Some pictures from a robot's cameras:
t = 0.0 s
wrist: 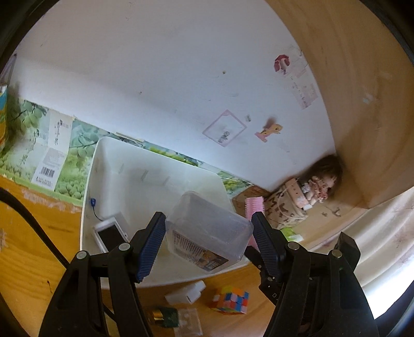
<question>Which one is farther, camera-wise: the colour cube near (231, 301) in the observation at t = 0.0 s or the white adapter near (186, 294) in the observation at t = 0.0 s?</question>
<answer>the colour cube</answer>
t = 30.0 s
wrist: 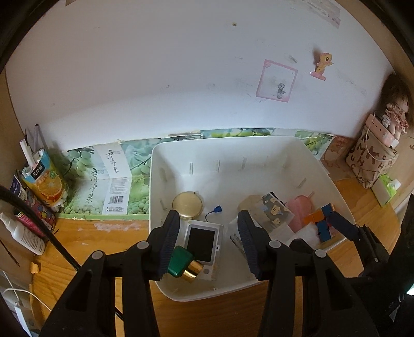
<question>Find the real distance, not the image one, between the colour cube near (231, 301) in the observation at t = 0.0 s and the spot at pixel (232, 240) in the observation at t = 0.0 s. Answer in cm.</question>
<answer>~24.4 cm</answer>
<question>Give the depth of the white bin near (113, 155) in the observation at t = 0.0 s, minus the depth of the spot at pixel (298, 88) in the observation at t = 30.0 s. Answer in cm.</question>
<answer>4.2 cm</answer>
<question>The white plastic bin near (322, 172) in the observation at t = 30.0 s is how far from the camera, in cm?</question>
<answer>~25.3 cm</answer>
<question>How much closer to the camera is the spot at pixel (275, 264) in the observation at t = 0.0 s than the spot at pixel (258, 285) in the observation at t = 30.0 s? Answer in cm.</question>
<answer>12.8 cm</answer>
